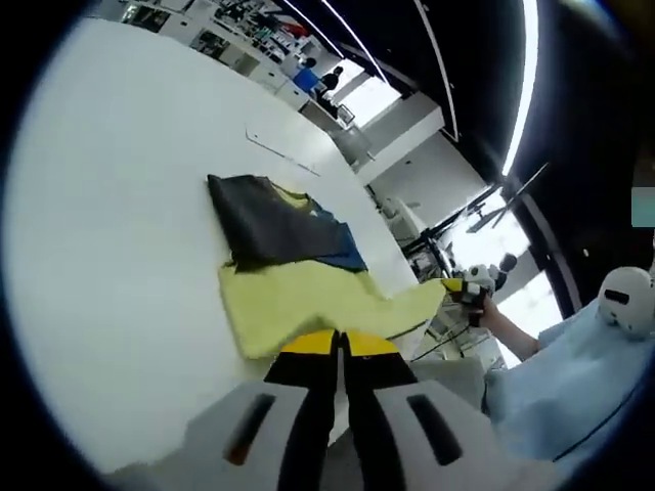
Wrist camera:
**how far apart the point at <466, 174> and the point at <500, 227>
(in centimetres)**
distance from the point at <466, 174> to the point at <500, 227> is roughly 153.1 centimetres

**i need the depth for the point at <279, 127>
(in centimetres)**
The point at <279, 127> lies at roughly 64.8 centimetres from the camera.

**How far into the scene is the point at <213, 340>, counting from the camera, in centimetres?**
The estimated depth of the point at <213, 340> from the camera is 16.3 centimetres.

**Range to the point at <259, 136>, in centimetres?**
The range from the camera to the point at <259, 136> is 48.6 centimetres.

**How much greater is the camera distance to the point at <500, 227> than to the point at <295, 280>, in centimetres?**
Compared with the point at <295, 280>, the point at <500, 227> is farther from the lens by 345.2 centimetres.

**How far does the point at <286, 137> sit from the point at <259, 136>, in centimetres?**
Going straight from the point at <259, 136> to the point at <286, 137> covers 16.9 centimetres.

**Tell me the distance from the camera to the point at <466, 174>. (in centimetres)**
The point at <466, 174> lies at roughly 437.4 centimetres from the camera.

